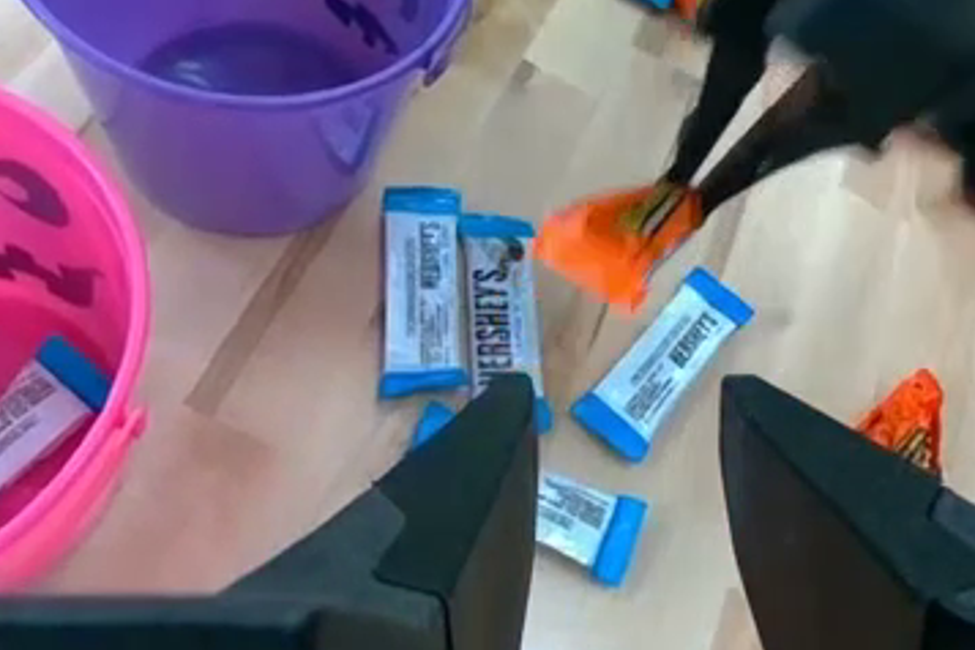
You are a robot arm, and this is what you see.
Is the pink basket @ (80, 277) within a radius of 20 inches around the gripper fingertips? yes
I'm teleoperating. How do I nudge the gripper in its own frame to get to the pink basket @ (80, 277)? left by 6.5 inches, down by 2.0 inches and forward by 6.8 inches
